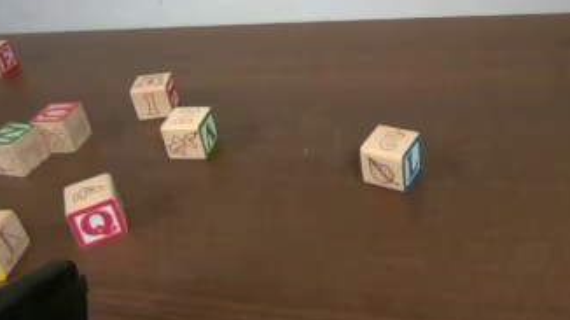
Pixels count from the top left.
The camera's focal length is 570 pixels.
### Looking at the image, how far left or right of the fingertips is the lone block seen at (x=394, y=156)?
24 mm to the right

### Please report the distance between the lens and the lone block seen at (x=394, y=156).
About 364 mm

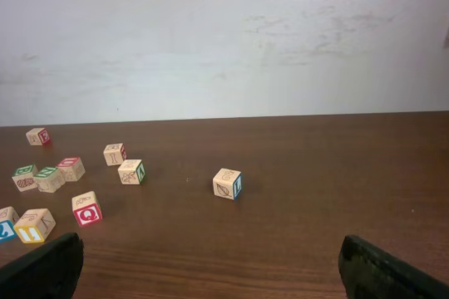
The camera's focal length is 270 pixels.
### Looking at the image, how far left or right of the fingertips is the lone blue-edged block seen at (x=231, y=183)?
28 mm to the right

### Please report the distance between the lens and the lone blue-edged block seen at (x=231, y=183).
About 364 mm

